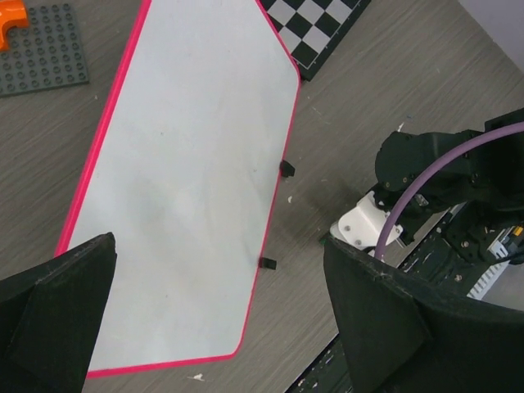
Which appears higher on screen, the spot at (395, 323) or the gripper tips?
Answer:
the gripper tips
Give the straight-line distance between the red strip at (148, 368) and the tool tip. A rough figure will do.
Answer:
23 cm
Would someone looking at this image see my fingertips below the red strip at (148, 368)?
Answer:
no
